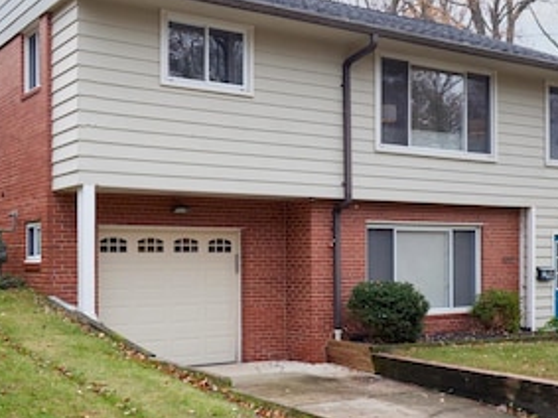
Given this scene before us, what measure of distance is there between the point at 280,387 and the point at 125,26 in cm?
518

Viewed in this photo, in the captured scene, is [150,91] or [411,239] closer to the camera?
[150,91]

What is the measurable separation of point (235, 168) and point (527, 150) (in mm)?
6205

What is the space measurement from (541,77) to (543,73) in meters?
0.23

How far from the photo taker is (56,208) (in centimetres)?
1077

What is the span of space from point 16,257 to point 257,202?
3.80 metres

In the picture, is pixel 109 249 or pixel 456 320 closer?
pixel 109 249

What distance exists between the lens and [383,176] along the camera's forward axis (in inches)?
493

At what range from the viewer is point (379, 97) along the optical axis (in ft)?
41.4

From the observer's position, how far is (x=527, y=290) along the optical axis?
46.7ft

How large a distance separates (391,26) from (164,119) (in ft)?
16.1

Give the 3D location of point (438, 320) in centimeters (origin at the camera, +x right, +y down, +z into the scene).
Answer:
(281, 196, 1318)

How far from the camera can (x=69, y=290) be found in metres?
10.5

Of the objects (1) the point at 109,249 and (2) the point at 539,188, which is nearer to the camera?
(1) the point at 109,249

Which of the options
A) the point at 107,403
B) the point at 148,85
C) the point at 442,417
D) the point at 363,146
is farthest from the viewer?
the point at 363,146

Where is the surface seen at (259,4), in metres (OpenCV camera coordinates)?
(-0.26, -2.80, 10.72)

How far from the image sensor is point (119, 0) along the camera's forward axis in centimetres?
1035

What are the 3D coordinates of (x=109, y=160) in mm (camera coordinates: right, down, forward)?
(-2192, -616, 10088)

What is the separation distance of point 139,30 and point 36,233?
11.1ft

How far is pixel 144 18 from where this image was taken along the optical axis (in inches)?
416

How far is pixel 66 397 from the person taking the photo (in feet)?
21.2

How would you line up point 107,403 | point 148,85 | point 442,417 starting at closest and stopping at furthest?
1. point 107,403
2. point 442,417
3. point 148,85

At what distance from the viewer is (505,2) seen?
26807 mm
